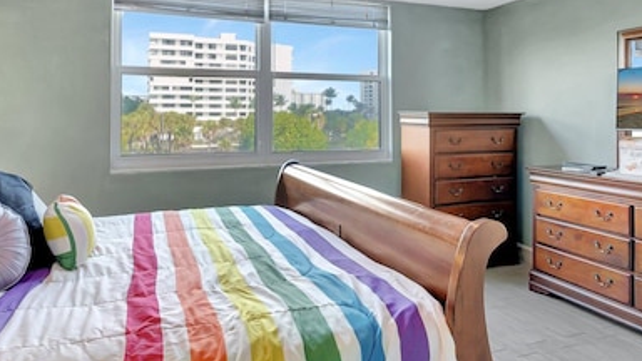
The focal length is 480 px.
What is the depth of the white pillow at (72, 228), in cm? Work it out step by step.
Edge pixels: (69, 195), (69, 270)
Physical size ~ 27.6 cm
Size in pixels = 270 - 195 = 75 px
Depth = focal length * physical size / size in pixels = 480 * 27.6 / 75 = 176.6 cm
